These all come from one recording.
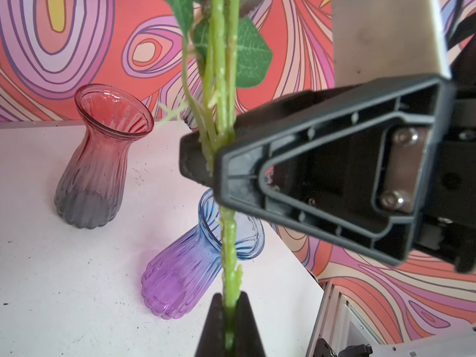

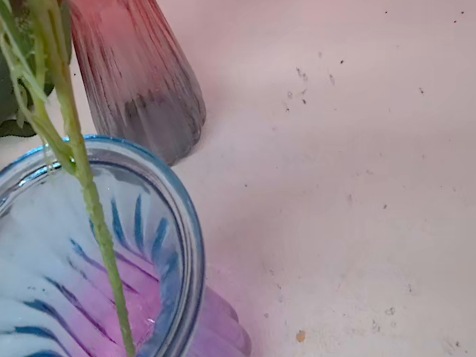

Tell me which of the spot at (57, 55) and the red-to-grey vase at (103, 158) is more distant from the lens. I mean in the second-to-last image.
The spot at (57, 55).
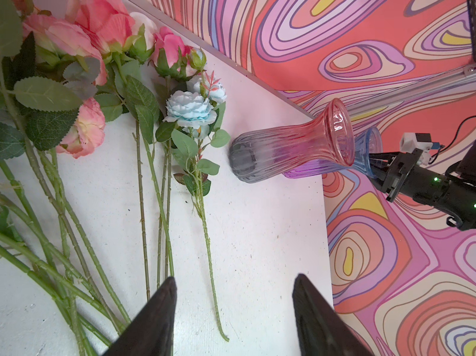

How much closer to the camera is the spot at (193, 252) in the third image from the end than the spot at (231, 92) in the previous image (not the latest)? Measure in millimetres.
156 mm.
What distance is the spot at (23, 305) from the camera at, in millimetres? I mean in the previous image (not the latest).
175 mm.
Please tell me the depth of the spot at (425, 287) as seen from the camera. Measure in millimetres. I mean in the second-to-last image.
361 mm.
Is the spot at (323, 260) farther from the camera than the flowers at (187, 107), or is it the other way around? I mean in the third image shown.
The spot at (323, 260).
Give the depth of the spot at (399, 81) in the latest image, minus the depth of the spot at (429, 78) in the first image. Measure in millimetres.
547 mm.
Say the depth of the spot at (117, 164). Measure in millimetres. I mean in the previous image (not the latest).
171 mm.
